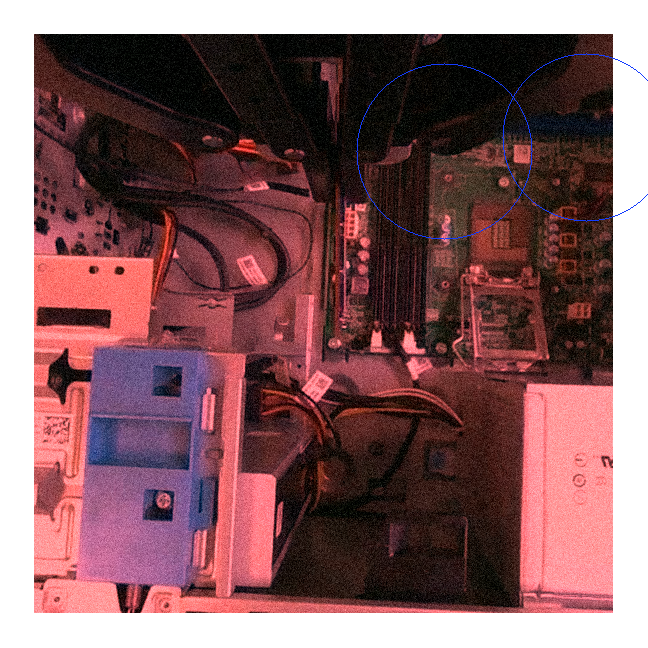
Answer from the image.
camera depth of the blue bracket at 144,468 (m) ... 0.166
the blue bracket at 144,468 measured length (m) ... 0.081
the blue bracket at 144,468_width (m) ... 0.044
